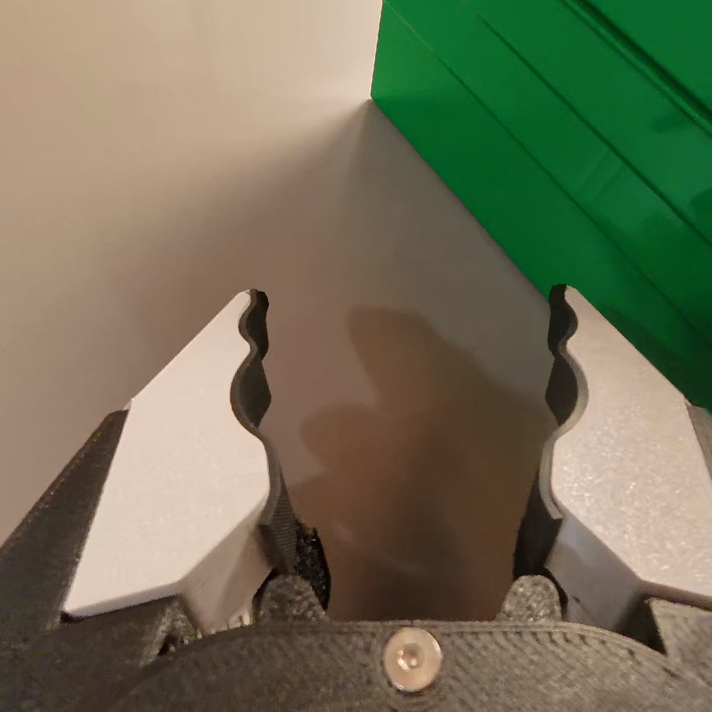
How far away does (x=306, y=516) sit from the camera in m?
0.15

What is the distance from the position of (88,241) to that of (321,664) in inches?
6.97

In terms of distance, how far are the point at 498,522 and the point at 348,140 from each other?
0.622 ft

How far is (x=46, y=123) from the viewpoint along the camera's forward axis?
0.20m

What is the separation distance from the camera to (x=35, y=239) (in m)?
0.18

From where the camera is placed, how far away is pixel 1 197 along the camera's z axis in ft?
0.61

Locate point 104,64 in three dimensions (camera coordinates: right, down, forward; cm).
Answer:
(-11.1, -13.3, 22.6)

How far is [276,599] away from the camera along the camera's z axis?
61 mm

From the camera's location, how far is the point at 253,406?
10.5 cm

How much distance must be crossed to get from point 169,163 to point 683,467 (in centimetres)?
21.2

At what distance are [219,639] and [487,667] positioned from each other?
0.096ft

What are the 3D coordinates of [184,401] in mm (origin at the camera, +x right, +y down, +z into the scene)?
(-31, 8, 95)

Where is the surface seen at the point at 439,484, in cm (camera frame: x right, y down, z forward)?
(3.1, 4.5, 16.7)

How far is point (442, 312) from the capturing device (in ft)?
0.66

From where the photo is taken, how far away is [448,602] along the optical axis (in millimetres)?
150

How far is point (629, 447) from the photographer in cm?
7.5
